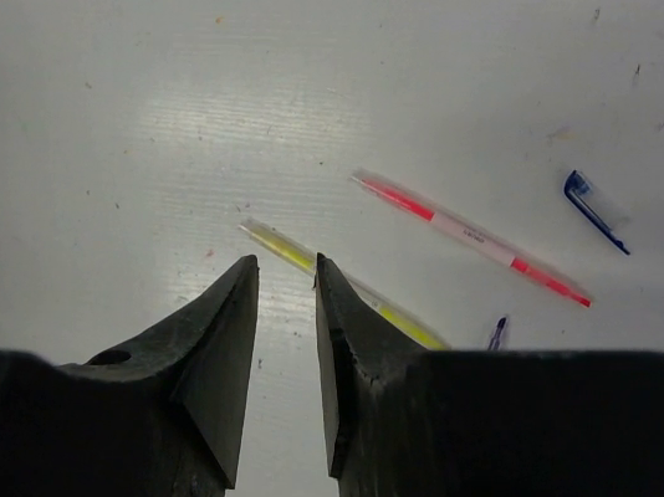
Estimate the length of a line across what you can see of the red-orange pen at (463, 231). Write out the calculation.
Physical size: about 14.4 cm
Edges: (355, 173), (589, 300)
Size in the image = sqrt((589 - 355)^2 + (300 - 173)^2) = 266 px
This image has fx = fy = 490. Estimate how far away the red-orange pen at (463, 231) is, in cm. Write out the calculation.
Distance = focal length * physical size / size in the image = 490 * 14.4 / 266 = 26.5 cm
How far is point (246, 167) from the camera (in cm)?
31.3
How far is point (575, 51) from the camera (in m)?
0.255
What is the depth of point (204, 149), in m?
0.321
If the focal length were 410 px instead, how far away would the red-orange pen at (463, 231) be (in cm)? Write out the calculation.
Distance = focal length * physical size / size in the image = 410 * 14.4 / 266 = 22.2 cm
